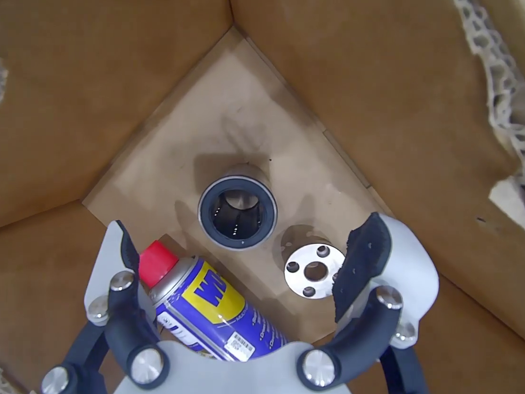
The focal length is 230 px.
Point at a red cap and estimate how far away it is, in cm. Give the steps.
Position in the image: (157, 260)
Endpoints: (142, 251), (165, 274)
Apparent span = sqrt((165 - 142)^2 + (274 - 251)^2) = 33 px
Physical span: about 2.7 cm
Depth = focal length * physical span / apparent span = 230 * 2.7 / 33 = 18.8 cm
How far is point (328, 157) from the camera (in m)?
0.20
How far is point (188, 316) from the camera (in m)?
0.18
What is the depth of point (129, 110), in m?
0.16
